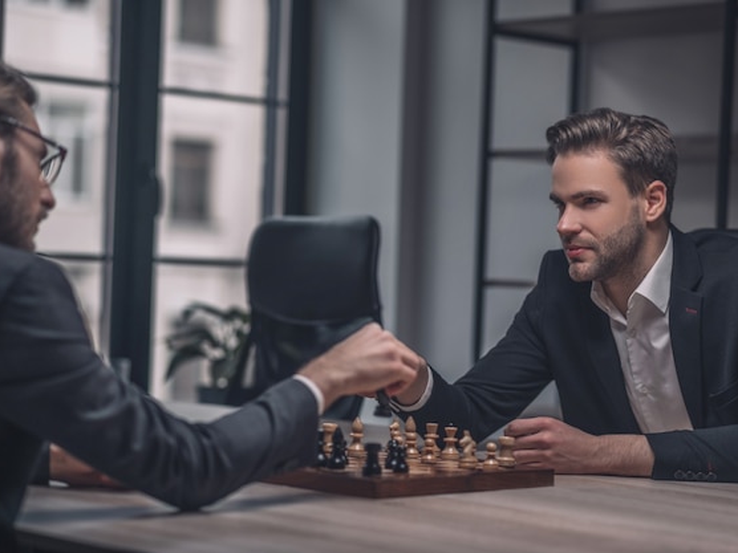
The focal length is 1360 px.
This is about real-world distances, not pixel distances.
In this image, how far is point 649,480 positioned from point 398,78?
3.46m

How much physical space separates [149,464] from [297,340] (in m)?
2.13

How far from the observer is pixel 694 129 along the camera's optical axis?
16.1 ft

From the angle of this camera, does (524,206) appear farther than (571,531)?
Yes

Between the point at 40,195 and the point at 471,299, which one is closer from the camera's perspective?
the point at 40,195

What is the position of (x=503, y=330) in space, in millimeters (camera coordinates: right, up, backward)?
(536, -217, -5430)

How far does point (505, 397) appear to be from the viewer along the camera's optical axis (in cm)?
287

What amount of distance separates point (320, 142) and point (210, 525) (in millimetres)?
4243

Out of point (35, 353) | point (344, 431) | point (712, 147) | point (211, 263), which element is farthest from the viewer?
point (211, 263)

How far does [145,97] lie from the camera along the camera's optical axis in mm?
5181

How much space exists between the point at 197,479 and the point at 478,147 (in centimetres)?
387

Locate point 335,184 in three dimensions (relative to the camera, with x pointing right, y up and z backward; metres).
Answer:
(-0.14, 0.39, -5.76)

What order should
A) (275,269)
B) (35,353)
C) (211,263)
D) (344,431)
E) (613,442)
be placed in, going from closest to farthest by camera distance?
(35,353) < (613,442) < (344,431) < (275,269) < (211,263)

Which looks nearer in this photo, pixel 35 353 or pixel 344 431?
pixel 35 353

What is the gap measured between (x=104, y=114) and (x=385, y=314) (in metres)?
1.37

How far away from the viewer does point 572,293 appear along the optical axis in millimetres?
2865

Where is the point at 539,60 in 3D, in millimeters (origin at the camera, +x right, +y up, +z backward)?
(670, 850, -5365)

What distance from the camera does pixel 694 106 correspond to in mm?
4916

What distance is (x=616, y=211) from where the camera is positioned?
112 inches

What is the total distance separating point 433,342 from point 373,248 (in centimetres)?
190

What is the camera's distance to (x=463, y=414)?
2705mm

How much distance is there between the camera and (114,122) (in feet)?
17.0

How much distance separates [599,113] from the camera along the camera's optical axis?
2.89 m
